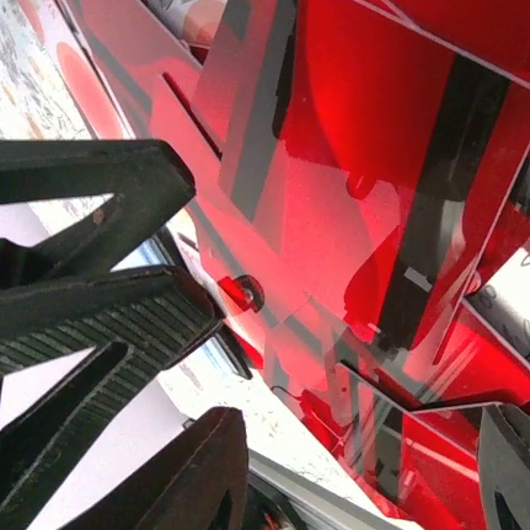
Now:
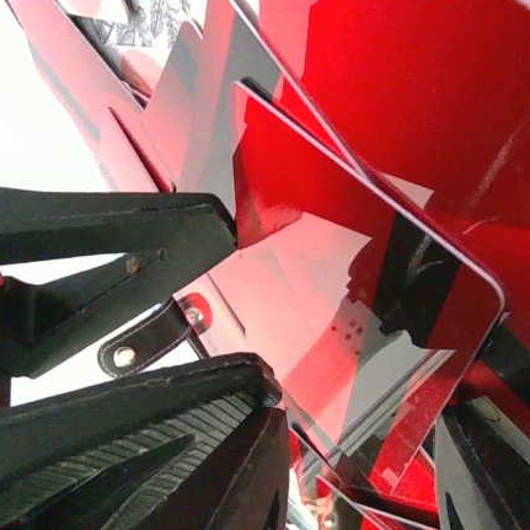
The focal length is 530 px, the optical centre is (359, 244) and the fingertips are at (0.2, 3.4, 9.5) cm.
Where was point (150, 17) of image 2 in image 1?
out of view
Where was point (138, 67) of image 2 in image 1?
[200, 19]
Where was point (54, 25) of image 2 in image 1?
[114, 2]
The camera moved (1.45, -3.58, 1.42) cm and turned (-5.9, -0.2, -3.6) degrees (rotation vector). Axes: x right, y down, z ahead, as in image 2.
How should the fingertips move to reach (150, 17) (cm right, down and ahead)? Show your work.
Match in image 1: out of view, so can't triangulate
Estimated depth ≈ 9.9 cm
Right of the camera = (x − centre x) × depth ÷ focal length = (150 − 359) × 9.9 ÷ 530 = -3.9 cm
Down from the camera = (y − centre y) × depth ÷ focal length = (17 − 244) × 9.9 ÷ 530 = -4.2 cm
Offset = (right, down, depth) − fingertips = (-3.9, -4.2, 9.9) − (0.2, 3.4, 9.5) = (-4.1, -7.6, 0.4) cm
Between the fingers? no
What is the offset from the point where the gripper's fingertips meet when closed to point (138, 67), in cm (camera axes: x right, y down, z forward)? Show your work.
Match in image 1: (200, 19)
Lens distortion: small
Corrected for the turn = (200, 19) rotated by (5.9, 0.2, 3.6) degrees = (211, -59)
Shift in y = -59 − 67 = -126 px
Pixels from centre = -59 − 244 = -303 px
Depth = (focal length × move down − pixels from centre × move ahead) ÷ shift = (530 × (-3.58) − (-303) × 1.42) ÷ (-126) = (-1897.4 − (-430.26)) ÷ (-126) = -1467.14 ÷ (-126) = 11.6 cm
Right of the camera = (x − centre x) × depth ÷ focal length = (138 − 359) × 11.6 ÷ 530 = -4.8 cm
Down from the camera = (y − centre y) × depth ÷ focal length = (67 − 244) × 11.6 ÷ 530 = -3.9 cm
Offset = (right, down, depth) − fingertips = (-4.8, -3.9, 11.6) − (0.2, 3.4, 9.5) = (-5.0, -7.3, 2.1) cm
Between the fingers? no
